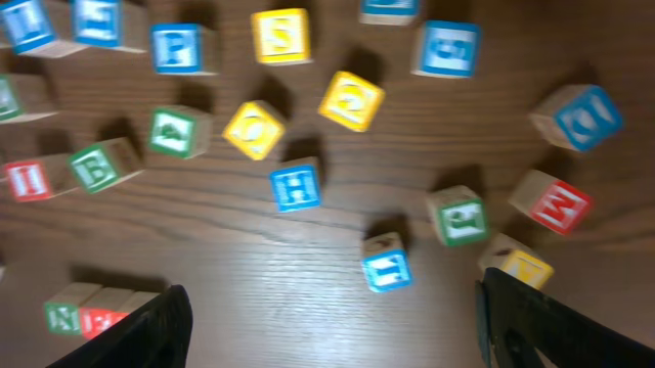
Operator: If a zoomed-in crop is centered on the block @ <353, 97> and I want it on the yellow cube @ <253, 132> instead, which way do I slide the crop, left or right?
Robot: left
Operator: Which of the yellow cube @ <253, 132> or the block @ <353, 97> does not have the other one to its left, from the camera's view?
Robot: the yellow cube
